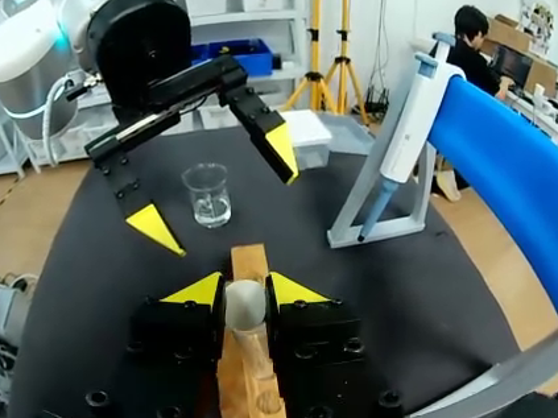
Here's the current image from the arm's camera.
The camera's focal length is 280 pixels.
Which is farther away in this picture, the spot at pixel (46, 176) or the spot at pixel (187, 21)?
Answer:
spot at pixel (46, 176)
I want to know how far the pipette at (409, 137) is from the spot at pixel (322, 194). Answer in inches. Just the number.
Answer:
10.5
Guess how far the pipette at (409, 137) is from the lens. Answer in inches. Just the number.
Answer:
8.8
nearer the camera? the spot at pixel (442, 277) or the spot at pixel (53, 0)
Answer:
spot at pixel (53, 0)
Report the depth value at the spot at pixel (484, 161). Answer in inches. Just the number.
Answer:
6.6
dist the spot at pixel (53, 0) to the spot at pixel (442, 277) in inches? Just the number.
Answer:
23.9
